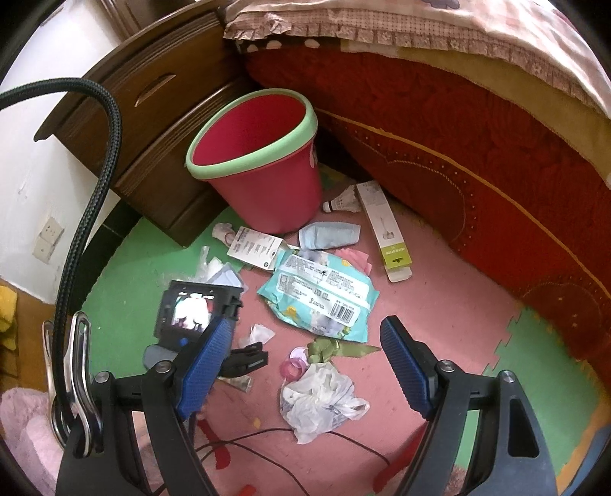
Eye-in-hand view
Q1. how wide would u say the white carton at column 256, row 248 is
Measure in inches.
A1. 3.0in

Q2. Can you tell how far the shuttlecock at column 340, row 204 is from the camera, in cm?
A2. 49.9cm

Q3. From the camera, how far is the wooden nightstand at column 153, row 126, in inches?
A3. 13.5in

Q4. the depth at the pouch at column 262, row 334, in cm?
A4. 43.2cm

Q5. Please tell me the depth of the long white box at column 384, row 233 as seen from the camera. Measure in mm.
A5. 437mm

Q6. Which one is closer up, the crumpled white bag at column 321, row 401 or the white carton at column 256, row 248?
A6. the crumpled white bag

